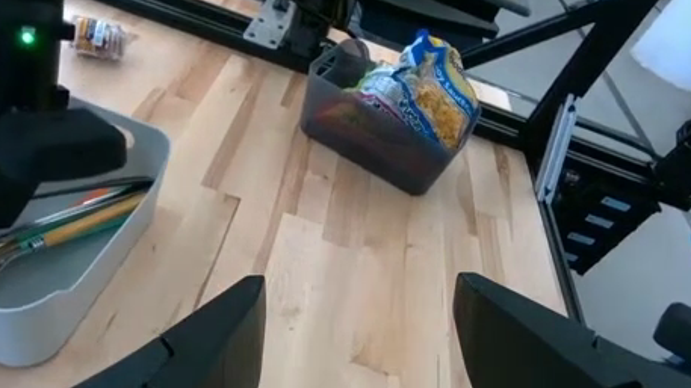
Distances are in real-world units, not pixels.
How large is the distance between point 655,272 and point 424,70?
220.3 cm

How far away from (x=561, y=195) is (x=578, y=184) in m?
0.03

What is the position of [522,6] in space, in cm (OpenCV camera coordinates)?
(38.8, -41.3, 111.0)

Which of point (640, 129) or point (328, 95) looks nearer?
point (328, 95)

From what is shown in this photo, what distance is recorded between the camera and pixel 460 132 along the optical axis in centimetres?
54.9

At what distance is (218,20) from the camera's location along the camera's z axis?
711mm

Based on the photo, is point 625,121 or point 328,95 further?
point 625,121

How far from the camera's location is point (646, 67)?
4031 mm

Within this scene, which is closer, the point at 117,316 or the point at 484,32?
the point at 117,316

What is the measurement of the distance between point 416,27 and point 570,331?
119.6 cm

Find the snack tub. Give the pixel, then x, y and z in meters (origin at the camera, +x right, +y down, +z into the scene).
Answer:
(392,110), at (0.050, -0.090, 0.538)

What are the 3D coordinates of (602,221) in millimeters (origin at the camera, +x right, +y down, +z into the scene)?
(413, 44, 809)

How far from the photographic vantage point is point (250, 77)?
0.65m

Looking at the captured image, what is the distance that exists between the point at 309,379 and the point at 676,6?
442.8 centimetres

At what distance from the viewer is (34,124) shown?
0.26 m

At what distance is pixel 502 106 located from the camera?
0.82m

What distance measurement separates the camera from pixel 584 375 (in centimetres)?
6.4

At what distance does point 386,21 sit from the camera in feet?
3.96
